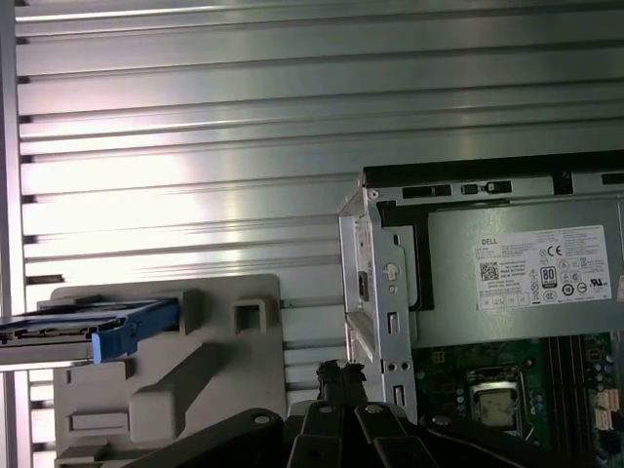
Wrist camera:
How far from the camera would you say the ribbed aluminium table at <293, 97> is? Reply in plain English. Along the camera's viewing axis, the ribbed aluminium table at <293, 97> is 0.381 m out.
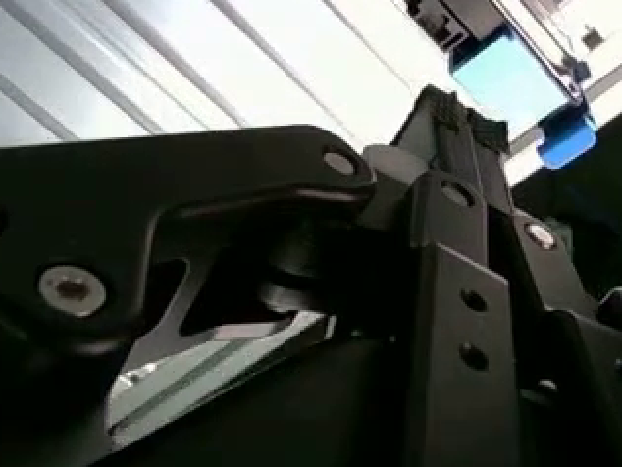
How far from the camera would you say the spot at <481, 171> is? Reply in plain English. Along the camera's viewing axis, the spot at <481, 171> is 0.138 m out.
